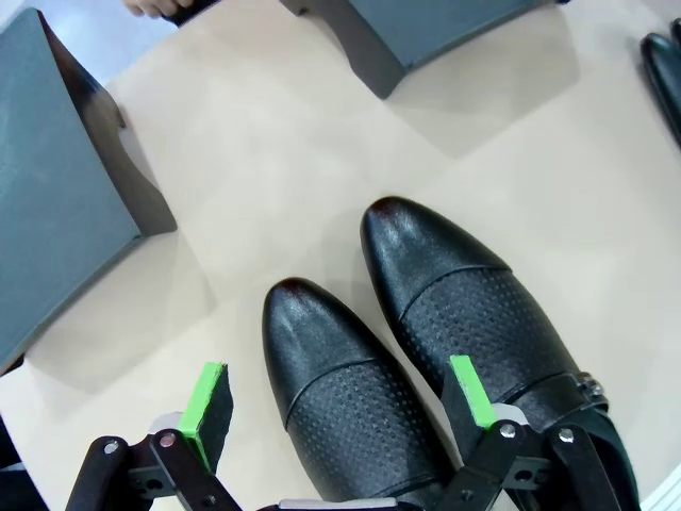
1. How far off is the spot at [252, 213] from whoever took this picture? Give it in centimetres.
Around 27.2 centimetres.
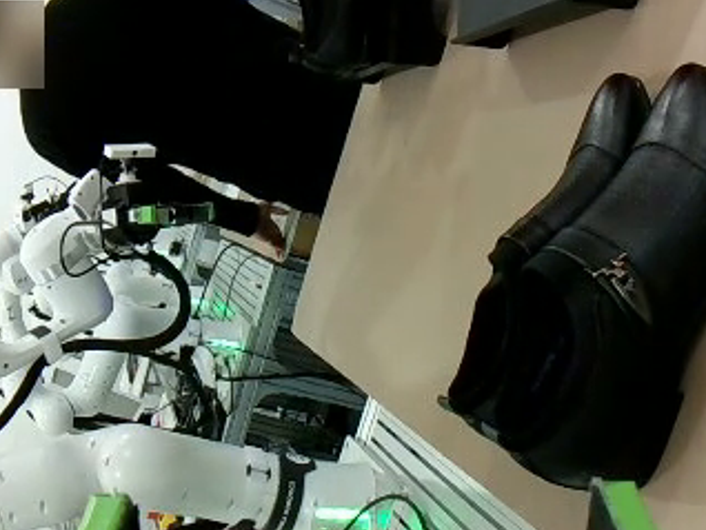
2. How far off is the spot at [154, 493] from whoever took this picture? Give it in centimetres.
Around 99.2 centimetres.
